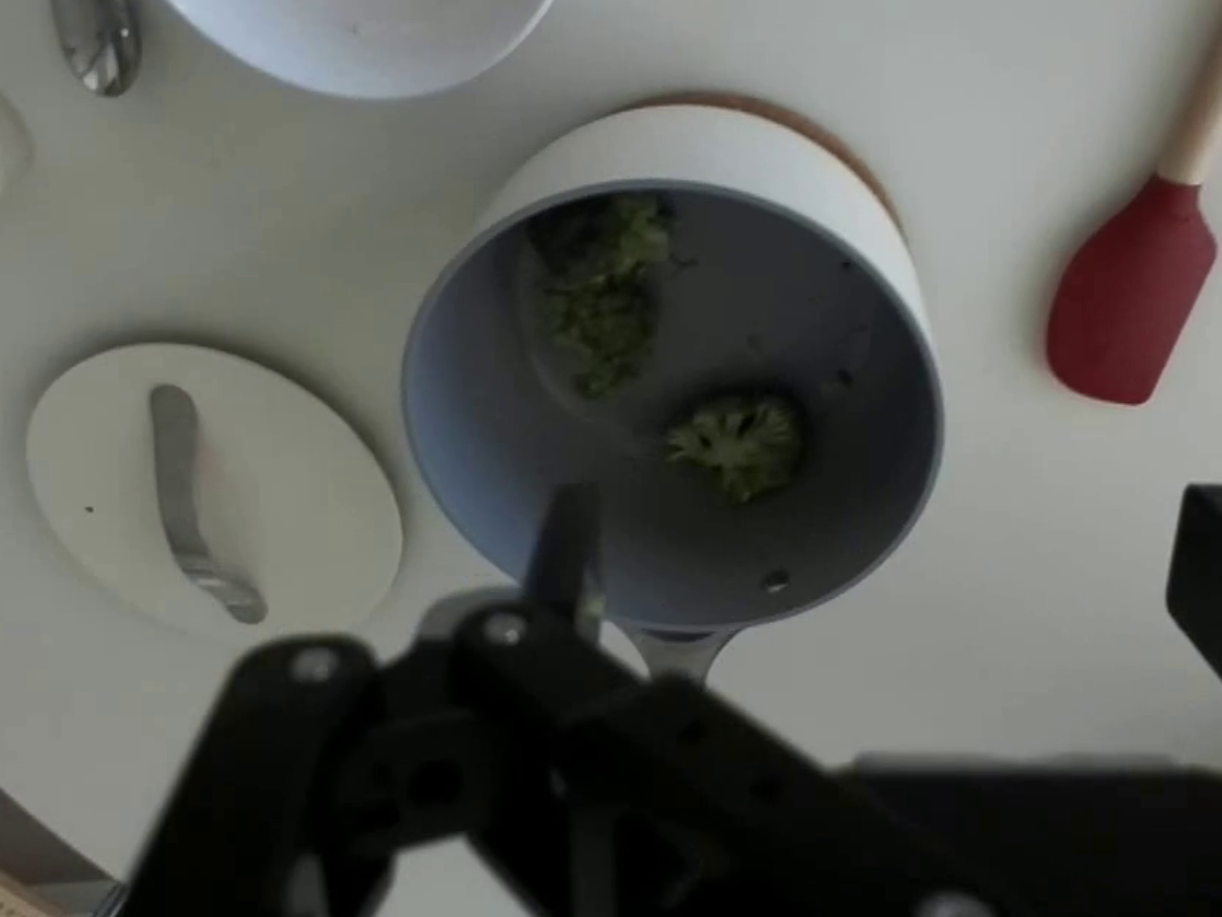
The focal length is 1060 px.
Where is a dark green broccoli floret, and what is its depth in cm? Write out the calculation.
Location: (737, 436)
Opposite edges: (668, 448), (804, 448)
Span in the image = 804 − 668 = 136 px
Real span ≈ 6.4 cm
Distance from the camera = focal length × real span / span in the image = 1060 × 6.4 / 136 = 49.9 cm
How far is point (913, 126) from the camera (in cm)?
44.6
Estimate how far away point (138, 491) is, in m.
0.570
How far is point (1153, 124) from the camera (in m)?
0.437
